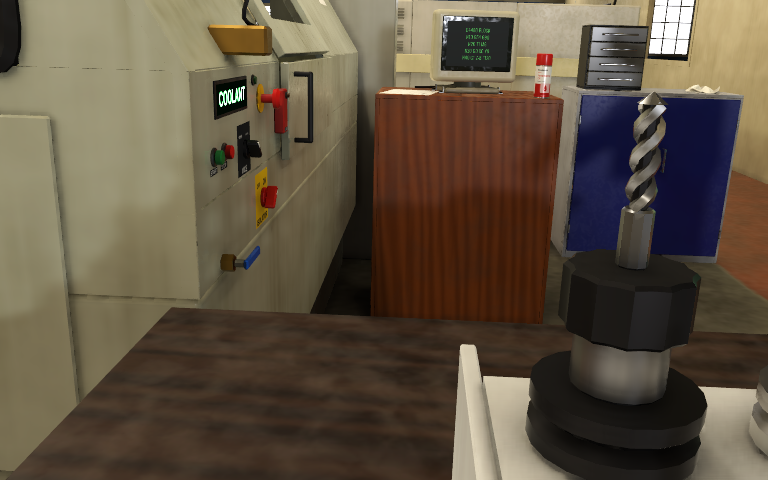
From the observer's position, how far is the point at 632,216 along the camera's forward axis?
233 mm

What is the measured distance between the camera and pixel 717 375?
77.0 cm

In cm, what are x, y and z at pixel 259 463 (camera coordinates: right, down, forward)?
(-10.6, 19.0, 58.6)

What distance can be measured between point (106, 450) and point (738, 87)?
25.806ft

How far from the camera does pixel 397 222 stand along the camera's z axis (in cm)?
294.6

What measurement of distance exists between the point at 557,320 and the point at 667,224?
1.272 m

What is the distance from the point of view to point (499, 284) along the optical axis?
2997 millimetres

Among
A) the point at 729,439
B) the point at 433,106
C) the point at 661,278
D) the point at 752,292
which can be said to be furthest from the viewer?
the point at 752,292

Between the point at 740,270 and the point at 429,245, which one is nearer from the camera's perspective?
the point at 429,245

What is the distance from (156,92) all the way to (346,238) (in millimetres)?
2871

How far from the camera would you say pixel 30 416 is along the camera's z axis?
45.43 inches

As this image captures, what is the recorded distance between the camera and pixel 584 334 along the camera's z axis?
0.235m

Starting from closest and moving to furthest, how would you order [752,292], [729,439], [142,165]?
[729,439] → [142,165] → [752,292]

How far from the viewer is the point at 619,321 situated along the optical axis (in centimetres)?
22.6

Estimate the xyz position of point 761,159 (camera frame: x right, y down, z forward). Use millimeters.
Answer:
(3631, -774, 6637)

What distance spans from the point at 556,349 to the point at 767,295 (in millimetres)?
3198

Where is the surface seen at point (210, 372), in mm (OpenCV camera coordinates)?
(-187, 143, 744)

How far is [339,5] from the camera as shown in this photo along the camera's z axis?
3.529 metres

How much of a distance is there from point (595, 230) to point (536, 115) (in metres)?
1.404

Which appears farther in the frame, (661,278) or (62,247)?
(62,247)

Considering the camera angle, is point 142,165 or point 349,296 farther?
point 349,296

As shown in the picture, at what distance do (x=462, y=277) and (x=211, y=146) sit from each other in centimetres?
200.5

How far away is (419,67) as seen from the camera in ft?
19.033
